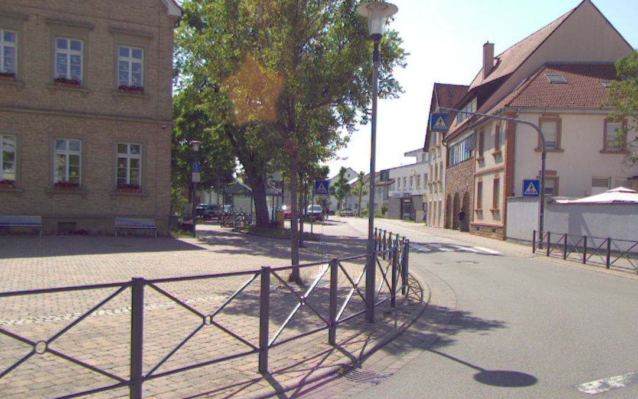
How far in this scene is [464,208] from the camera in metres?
44.0

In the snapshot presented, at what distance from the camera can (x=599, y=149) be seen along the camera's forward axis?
108 ft

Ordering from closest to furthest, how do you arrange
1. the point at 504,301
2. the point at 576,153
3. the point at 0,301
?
the point at 0,301, the point at 504,301, the point at 576,153

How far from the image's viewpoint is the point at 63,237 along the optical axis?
19.6m

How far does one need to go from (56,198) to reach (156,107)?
577cm

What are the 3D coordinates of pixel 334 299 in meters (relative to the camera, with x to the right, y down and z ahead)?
(0.26, 1.67, 9.97)

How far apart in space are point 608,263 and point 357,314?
12.4 m

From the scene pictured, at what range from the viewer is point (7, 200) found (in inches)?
928

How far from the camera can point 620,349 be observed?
22.3ft

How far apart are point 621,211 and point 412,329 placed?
17.0 metres

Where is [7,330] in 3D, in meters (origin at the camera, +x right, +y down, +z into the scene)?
(-3.67, 1.49, 6.72)

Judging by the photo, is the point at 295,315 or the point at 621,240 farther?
the point at 621,240

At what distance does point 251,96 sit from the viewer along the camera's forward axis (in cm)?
1290

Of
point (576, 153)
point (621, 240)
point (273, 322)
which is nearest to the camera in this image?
point (273, 322)

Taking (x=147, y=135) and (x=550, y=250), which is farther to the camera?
(x=147, y=135)

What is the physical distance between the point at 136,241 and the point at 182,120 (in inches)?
1214

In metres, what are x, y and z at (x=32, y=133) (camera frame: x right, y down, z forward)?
(-11.86, -2.60, 23.92)

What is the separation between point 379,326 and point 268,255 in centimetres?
947

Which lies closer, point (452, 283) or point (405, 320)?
point (405, 320)

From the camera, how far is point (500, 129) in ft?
111

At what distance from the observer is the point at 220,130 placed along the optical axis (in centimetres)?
3297

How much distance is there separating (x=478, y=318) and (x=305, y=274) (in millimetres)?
4857

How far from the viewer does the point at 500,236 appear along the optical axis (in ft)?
107
